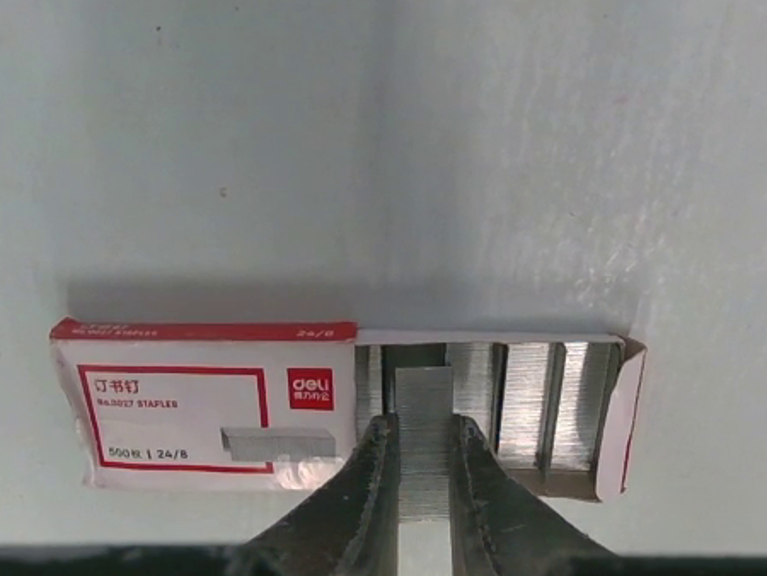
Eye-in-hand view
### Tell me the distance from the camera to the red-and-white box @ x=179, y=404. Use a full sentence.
The distance between the lens and the red-and-white box @ x=179, y=404 is 14.9 cm.

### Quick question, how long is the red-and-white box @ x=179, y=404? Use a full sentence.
Lengthwise, the red-and-white box @ x=179, y=404 comes in at around 6.5 cm.

